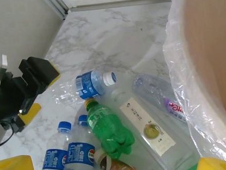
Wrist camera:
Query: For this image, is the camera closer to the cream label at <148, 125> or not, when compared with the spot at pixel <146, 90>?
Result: yep
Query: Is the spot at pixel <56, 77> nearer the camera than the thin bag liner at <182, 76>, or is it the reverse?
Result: the thin bag liner at <182, 76>
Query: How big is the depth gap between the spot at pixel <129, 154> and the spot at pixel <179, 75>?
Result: approx. 0.297 m
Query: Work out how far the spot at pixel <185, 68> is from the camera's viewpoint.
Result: approx. 0.110 m
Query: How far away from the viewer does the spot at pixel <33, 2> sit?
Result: approx. 0.735 m
